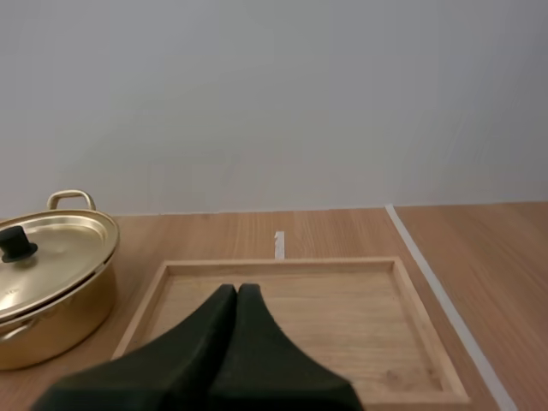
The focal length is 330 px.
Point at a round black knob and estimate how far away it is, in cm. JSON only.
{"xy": [15, 246], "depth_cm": 28.7}
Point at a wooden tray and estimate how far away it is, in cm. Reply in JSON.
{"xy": [354, 312], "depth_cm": 31.2}
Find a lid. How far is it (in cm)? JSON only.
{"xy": [54, 248], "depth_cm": 30.6}
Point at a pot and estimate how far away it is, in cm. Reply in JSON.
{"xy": [57, 280], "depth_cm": 27.2}
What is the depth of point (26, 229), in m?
0.351
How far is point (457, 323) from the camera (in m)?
0.304
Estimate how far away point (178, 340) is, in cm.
7.2
